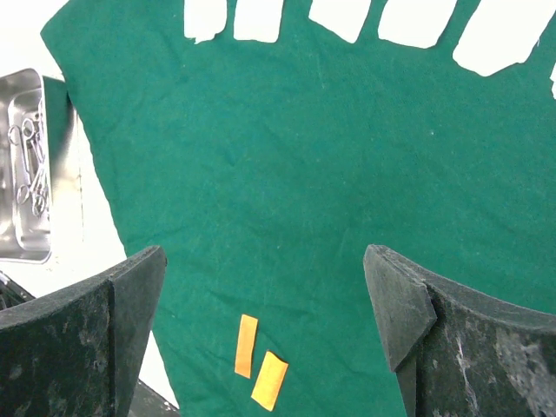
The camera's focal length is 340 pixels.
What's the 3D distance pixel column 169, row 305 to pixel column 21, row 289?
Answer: 11.5 in
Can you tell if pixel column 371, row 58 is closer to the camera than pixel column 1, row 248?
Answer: Yep
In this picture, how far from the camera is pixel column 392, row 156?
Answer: 11.1 in
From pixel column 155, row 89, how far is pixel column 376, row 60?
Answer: 9.4 in
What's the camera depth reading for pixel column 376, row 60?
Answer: 11.1 in
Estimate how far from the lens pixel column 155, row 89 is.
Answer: 14.8 in
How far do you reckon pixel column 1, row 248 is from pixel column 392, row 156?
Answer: 21.6 in
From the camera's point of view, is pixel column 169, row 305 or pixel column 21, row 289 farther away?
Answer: Pixel column 21, row 289
